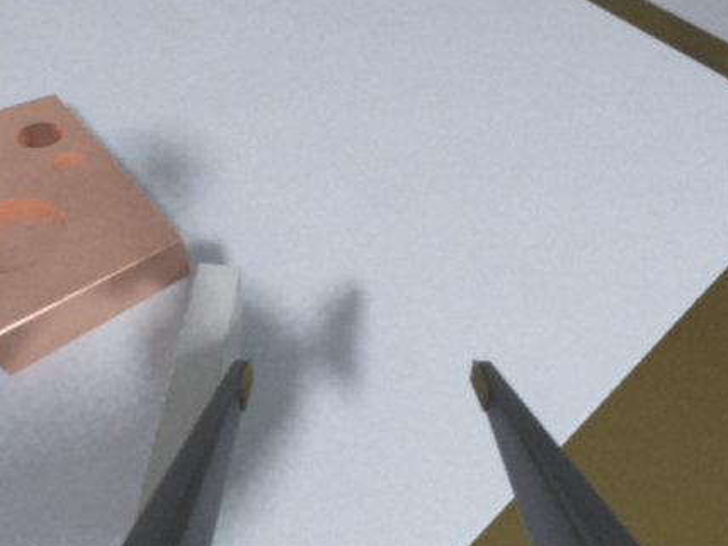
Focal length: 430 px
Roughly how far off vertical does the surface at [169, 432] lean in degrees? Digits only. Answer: 90
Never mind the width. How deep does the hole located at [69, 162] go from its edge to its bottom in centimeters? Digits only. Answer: 0.4
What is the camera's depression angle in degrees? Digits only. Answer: 53
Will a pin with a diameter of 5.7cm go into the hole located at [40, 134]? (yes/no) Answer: no
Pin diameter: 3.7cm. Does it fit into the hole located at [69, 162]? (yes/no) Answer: no
